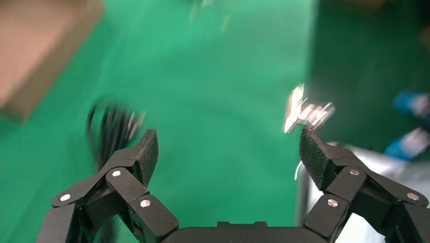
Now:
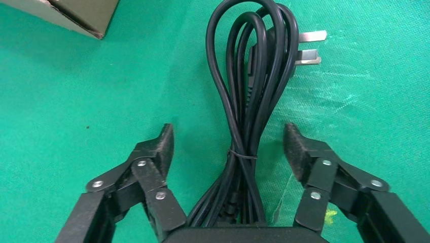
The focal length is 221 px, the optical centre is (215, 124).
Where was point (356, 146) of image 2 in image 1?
[190, 133]
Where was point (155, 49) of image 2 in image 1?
[70, 83]
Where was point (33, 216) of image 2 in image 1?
out of view
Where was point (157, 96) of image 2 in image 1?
[69, 111]
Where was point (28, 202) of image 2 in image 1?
out of view
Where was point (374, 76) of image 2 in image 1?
[198, 94]
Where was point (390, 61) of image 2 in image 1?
[205, 86]
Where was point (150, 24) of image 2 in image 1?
[68, 68]
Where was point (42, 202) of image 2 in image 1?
out of view
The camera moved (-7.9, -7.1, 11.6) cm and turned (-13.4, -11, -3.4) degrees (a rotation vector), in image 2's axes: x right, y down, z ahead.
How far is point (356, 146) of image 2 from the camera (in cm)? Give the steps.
In image 1: (190, 133)
Lens distortion: small
Without the rotation = (190, 133) rotated by (13.4, 11, 3.4) degrees = (234, 80)
Disparity in x = 234 - 356 = -122 px
Pixels from centre = 234 - 215 = 19 px
Depth = (focal length * move right - pixels from centre * move ahead) / disparity = (221 * (-7.9) - 19 * 11.6) / (-122) = (-1745.9 - 220.4) / (-122) = -1966.3 / (-122) = 16.1 cm
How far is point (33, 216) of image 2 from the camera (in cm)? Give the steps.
In image 1: out of view, so can't triangulate
Depth: about 19.4 cm
